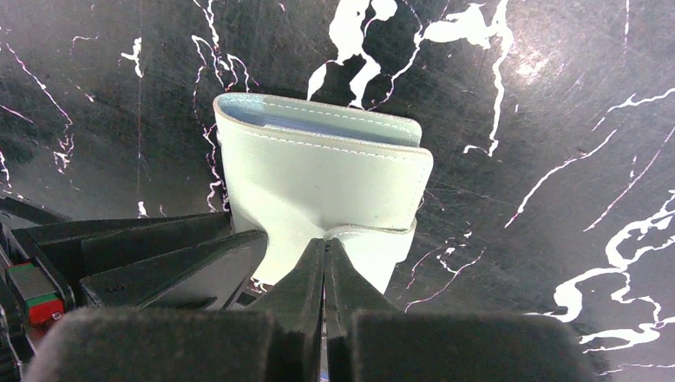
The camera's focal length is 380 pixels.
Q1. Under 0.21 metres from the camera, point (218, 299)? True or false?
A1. true

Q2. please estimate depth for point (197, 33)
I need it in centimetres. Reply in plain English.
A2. Point (197, 33) is at a depth of 12.7 centimetres.

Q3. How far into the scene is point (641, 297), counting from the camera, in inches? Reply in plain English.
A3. From the lens, point (641, 297) is about 6.8 inches away.

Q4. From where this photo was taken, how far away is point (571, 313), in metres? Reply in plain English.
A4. In camera coordinates, point (571, 313) has a depth of 0.190 metres.

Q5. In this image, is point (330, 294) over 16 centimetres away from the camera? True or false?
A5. false

